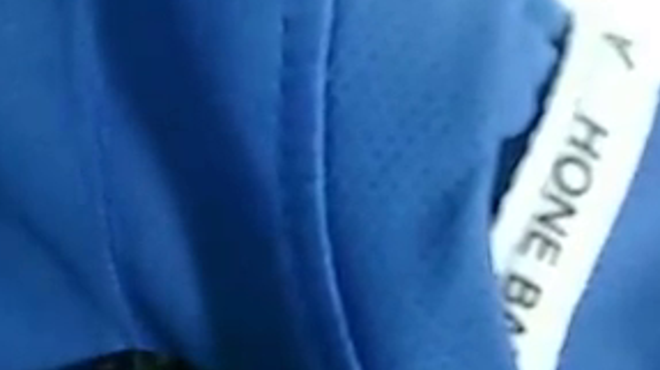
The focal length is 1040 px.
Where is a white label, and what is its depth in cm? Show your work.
Position in the image: (573, 207)
Opposite edges: (510, 340), (626, 34)
Size in the image = √((626 − 510)² + (340 − 34)²) = 327 px
True size ≈ 3.5 cm
Depth = focal length × true size / size in the image = 1040 × 3.5 / 327 = 11.1 cm
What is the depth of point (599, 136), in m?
0.11
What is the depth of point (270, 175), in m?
0.11
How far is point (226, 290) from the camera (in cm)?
11.9
